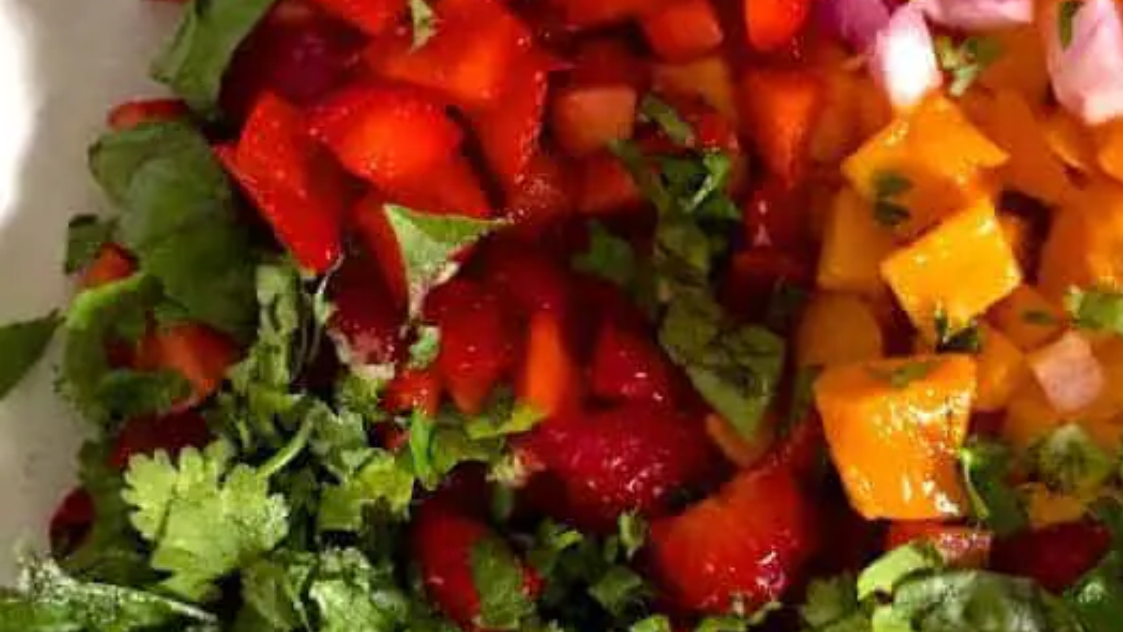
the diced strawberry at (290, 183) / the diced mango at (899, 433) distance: 79 mm
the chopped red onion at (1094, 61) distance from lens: 401 mm
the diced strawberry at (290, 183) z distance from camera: 404 mm
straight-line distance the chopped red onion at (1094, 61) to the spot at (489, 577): 94 mm
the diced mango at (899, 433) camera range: 391 mm
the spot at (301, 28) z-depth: 415 mm
